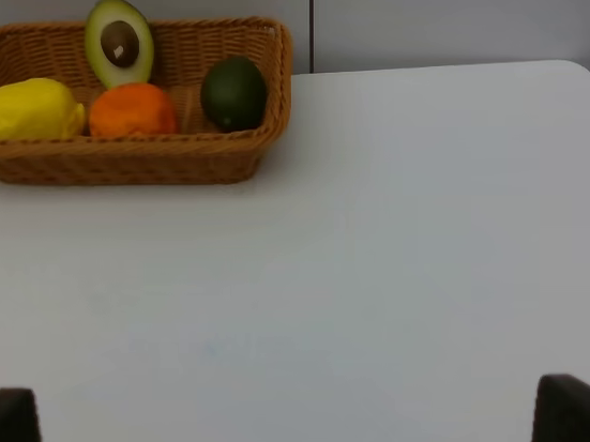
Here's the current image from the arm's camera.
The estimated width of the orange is 2.7 in.
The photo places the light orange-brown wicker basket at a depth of 24.8 in.
